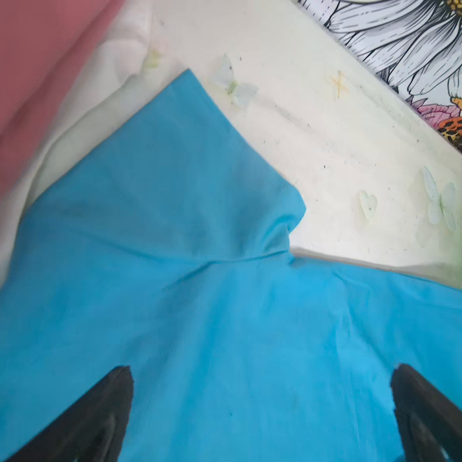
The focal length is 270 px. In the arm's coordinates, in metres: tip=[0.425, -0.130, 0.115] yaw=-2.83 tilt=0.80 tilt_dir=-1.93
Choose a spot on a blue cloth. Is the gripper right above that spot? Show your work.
Blue cloth: pixel (157, 279)
Spot straight below the gripper: (182, 328)
Offset right in the image ≈ -0.017 m
Offset up in the image ≈ 0.031 m
Image right, in the arm's axes = (cos(yaw), sin(yaw)) = (cos(-2.83), sin(-2.83)) = (-0.952, -0.307)
Image up, in the arm's axes = (-sin(yaw), cos(yaw)) = (0.307, -0.952)
Move = offset right · image right + offset up · image up = -0.017 · (-0.952, -0.307) + 0.031 · (0.307, -0.952) = (0.026, -0.024) m
Target = tip + move = (0.425, -0.130) + (0.026, -0.024) = (0.451, -0.154) m
Distance to move = √(0.026² + (-0.024)²) = 0.035 m
Lined up (within 0.02 m)? 0.035 ≥ 0.02, so no
